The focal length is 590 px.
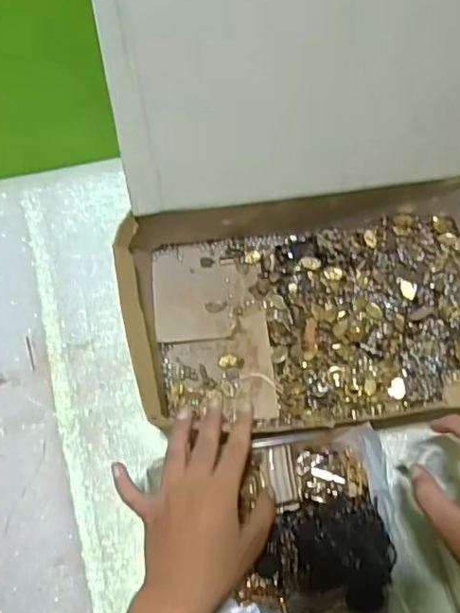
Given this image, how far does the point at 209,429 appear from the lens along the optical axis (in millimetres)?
441

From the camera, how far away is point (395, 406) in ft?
1.736

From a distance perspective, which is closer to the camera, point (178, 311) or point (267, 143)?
point (267, 143)

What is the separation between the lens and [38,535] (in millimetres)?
533

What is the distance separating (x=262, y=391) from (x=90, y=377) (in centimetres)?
17.3

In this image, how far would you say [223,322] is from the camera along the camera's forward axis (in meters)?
0.583

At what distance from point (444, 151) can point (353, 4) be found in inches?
5.34

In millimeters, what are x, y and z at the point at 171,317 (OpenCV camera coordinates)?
(-57, 13, 587)

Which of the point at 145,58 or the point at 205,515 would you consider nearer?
the point at 205,515

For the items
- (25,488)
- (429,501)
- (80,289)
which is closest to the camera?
(429,501)

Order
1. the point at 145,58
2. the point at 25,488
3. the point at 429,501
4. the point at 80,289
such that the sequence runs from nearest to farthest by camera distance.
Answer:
1. the point at 429,501
2. the point at 145,58
3. the point at 25,488
4. the point at 80,289

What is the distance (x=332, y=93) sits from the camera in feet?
1.664

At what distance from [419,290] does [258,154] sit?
0.652ft

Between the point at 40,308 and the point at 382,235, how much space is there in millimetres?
355

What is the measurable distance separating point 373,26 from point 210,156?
161mm

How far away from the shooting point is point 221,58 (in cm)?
49.8

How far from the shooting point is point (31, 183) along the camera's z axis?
0.667 metres

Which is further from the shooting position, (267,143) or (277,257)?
(277,257)

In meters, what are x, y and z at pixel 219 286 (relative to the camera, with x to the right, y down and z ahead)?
(-0.010, -0.018, 0.599)

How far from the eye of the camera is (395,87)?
499 millimetres

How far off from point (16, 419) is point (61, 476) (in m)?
0.072

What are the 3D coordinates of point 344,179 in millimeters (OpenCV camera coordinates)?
(100, -109, 525)

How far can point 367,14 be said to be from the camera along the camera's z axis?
0.486 meters
